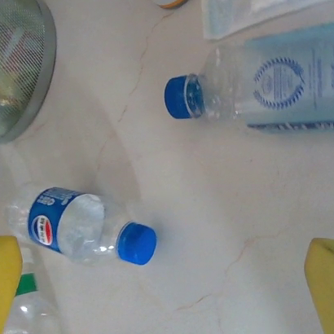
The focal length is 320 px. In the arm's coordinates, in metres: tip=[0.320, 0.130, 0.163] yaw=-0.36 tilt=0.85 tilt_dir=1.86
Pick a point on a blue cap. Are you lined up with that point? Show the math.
Blue cap: pixel (178, 97)
Going straight down, the gripper lands at: (289, 222)
Gap right in the image ≈ -0.061 m
Gap up in the image ≈ 0.086 m
Image right, in the arm's axes = (cos(yaw), sin(yaw)) = (cos(-0.36), sin(-0.36)) = (0.936, -0.352)
Image up, in the arm's axes = (-sin(yaw), cos(yaw)) = (0.352, 0.936)
Move = gap right · image right + gap up · image up = -0.061 · (0.936, -0.352) + 0.086 · (0.352, 0.936) = (-0.027, 0.102) m
Goal = tip + move = (0.320, 0.130) + (-0.027, 0.102) = (0.293, 0.232) m
Length of the move = √((-0.027)² + 0.102²) = 0.106 m
Lined up (within 0.02 m)? 0.106 ≥ 0.02, so no
